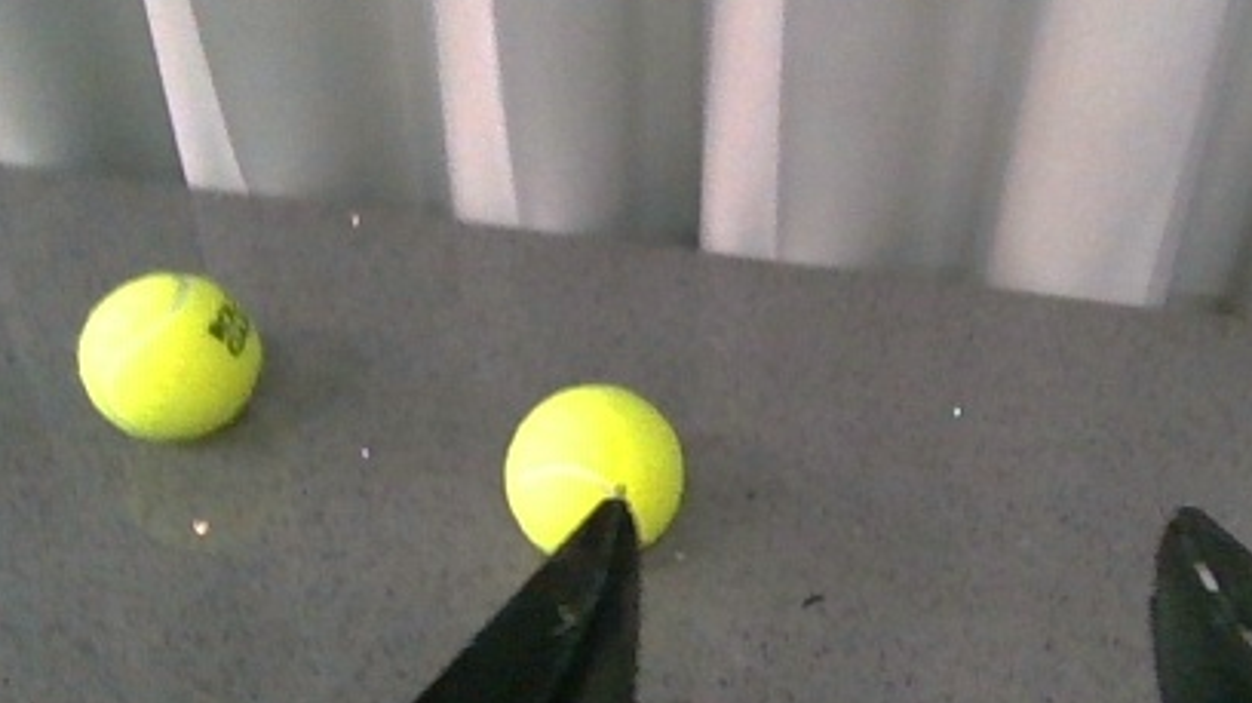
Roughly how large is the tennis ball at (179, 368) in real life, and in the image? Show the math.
Actual size ≈ 7.0 cm
Opposite edges: (108, 297), (230, 419)
Size in the image = sqrt((230 - 108)^2 + (419 - 297)^2) = 173 px
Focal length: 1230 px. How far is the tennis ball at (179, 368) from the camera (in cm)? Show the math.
Depth = focal length * actual size / size in the image = 1230 * 7.0 / 173 = 49.8 cm
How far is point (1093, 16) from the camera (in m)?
0.582
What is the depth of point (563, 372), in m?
0.589
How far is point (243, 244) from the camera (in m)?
0.665
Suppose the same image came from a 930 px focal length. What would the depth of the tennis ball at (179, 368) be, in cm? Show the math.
Depth = focal length * actual size / size in the image = 930 * 7.0 / 173 = 37.6 cm
